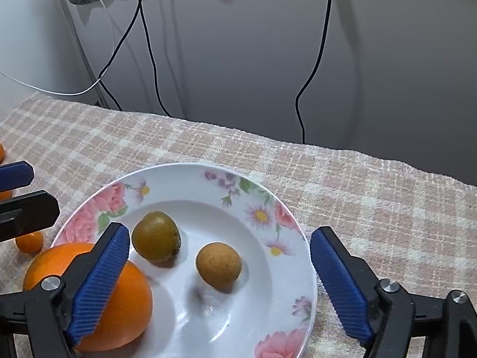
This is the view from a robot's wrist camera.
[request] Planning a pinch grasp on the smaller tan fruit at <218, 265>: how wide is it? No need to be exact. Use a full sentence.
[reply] The breadth of the smaller tan fruit at <218, 265> is about 28 millimetres.
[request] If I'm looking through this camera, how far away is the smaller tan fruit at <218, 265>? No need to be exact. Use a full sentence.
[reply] The camera depth at the smaller tan fruit at <218, 265> is 151 millimetres.
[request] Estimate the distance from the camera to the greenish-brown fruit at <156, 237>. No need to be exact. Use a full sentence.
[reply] By my estimate, the greenish-brown fruit at <156, 237> is 167 millimetres from the camera.
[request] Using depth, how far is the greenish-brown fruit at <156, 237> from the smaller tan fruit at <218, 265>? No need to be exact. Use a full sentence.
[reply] The direct distance between the greenish-brown fruit at <156, 237> and the smaller tan fruit at <218, 265> works out to 44 millimetres.
